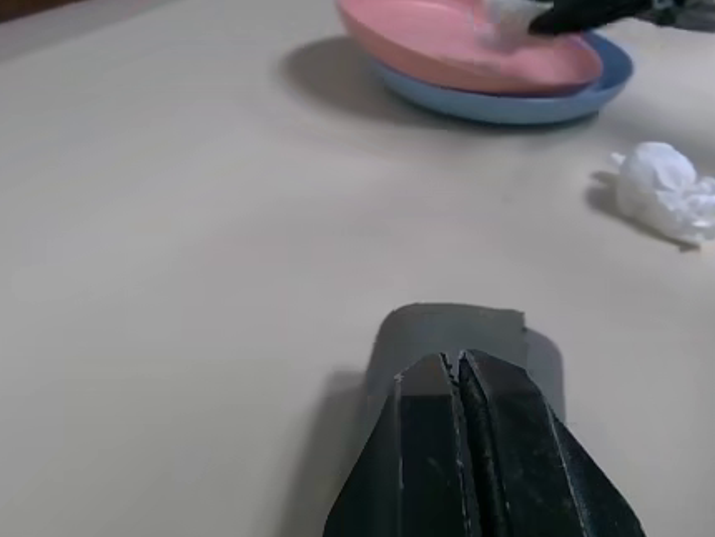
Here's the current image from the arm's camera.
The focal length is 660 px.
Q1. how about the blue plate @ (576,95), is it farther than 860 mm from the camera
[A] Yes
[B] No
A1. [B]

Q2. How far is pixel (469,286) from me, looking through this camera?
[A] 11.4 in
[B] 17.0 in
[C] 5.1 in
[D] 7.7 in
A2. [A]

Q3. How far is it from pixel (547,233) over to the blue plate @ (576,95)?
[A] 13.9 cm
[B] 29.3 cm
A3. [A]

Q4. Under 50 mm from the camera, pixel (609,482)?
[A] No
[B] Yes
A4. [A]

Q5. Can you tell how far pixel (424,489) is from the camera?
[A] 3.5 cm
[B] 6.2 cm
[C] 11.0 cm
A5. [B]

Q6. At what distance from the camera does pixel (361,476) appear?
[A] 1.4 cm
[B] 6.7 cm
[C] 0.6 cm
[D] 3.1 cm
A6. [B]

